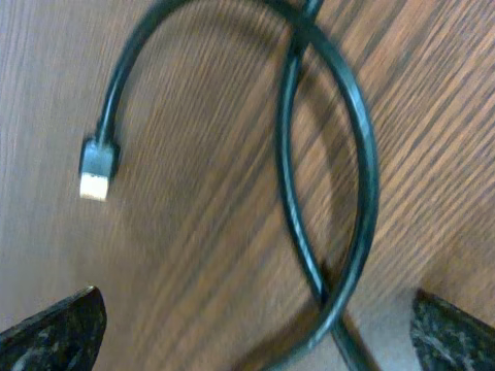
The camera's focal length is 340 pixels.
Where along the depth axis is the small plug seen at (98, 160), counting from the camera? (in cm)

About 15.4 cm

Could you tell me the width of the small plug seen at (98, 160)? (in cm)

About 1.7 cm

